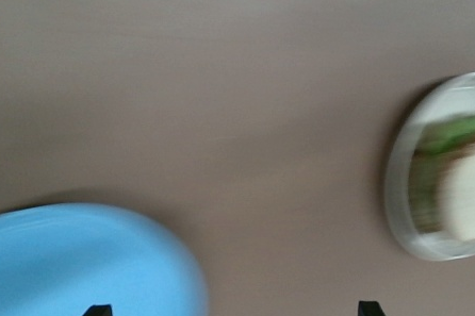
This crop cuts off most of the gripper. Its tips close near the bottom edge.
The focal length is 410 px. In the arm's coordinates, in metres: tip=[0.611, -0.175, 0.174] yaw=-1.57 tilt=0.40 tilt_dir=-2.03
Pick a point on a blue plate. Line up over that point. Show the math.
Blue plate: pixel (9, 280)
Going straight down, the gripper lands at: (170, 181)
Gap right in the image ≈ -0.119 m
Gap up in the image ≈ -0.054 m
Image right, in the arm's axes = (cos(yaw), sin(yaw)) = (cos(-1.57), sin(-1.57)) = (0.001, -1.000)
Image up, in the arm's axes = (-sin(yaw), cos(yaw)) = (1.000, 0.001)
Move = gap right × image right + gap up × image up = -0.119 × (0.001, -1.000) + (-0.054) × (1.000, 0.001) = (-0.054, 0.119) m
Goal = tip + move = (0.611, -0.175) + (-0.054, 0.119) = (0.557, -0.056) m
Distance to move = √((-0.054)² + 0.119²) = 0.131 m
Lined up before moving (within 0.02 m)? 0.131 ≥ 0.02, so no
